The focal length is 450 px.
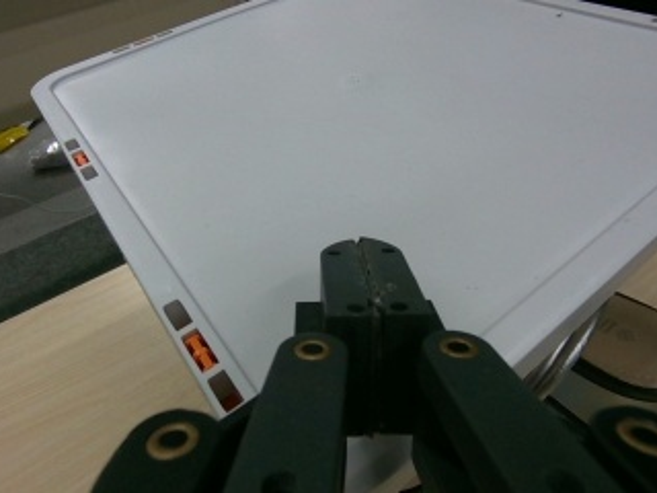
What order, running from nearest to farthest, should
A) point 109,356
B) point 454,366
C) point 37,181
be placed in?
1. point 454,366
2. point 109,356
3. point 37,181

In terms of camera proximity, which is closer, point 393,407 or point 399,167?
point 393,407

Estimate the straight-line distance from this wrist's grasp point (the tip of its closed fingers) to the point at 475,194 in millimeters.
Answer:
54

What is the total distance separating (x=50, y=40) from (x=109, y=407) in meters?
1.34

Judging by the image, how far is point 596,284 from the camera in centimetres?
9.7

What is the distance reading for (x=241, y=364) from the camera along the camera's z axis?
0.306ft

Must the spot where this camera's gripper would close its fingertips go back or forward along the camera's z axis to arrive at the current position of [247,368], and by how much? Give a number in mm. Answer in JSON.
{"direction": "back", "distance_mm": 20}

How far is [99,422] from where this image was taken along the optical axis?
10.90 inches

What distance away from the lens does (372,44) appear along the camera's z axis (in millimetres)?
236

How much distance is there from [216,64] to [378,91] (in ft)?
0.30

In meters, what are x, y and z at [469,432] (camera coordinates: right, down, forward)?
(0.017, 0.023, 0.055)

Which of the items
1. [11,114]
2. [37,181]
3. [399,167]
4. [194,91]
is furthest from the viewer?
[37,181]

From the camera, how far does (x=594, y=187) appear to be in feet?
0.44

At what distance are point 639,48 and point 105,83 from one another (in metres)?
0.26

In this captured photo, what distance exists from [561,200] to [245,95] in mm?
144

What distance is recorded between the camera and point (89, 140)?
18.9cm

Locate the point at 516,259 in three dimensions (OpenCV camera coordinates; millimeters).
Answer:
(46, 3, 110)

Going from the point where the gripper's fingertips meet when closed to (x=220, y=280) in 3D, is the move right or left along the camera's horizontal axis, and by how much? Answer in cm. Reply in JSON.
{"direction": "left", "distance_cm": 3.7}

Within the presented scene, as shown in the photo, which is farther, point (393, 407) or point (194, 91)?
point (194, 91)

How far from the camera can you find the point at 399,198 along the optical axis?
0.15 m

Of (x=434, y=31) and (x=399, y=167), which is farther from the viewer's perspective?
(x=434, y=31)

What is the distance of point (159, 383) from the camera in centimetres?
29.1

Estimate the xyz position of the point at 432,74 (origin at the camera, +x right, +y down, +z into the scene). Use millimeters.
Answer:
(48, -80, 208)

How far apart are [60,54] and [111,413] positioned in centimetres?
135.3

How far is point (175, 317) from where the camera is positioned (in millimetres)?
104

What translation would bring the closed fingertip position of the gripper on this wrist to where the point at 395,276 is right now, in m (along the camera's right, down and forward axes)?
(0.005, -0.001, -0.024)

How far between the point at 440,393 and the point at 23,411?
0.33m
